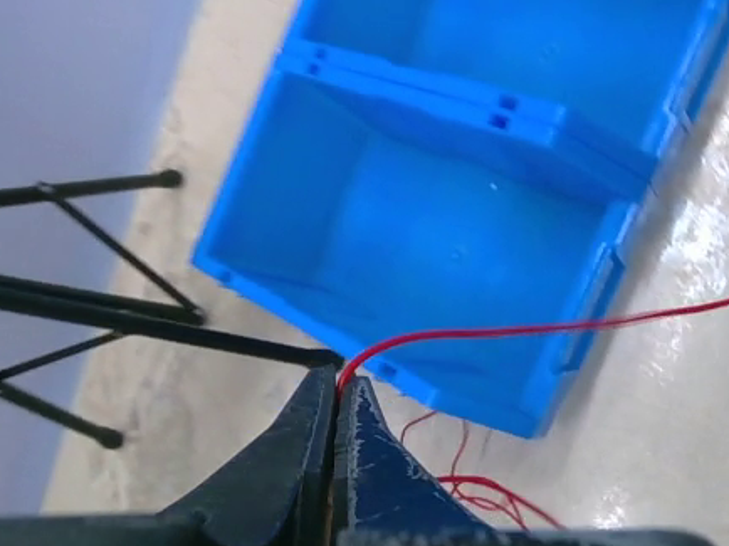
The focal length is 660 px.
Is the surface at [634, 363] set back farther from the camera than the surface at [145, 393]?
(A) Yes (B) No
(B)
For the surface at [392, 111] and the surface at [410, 231], whose distance to the camera is larger?
(A) the surface at [410, 231] (B) the surface at [392, 111]
(A)
Guess how far the surface at [462, 110] is from the lens.
(A) 559 mm (B) 346 mm (C) 214 mm
(B)
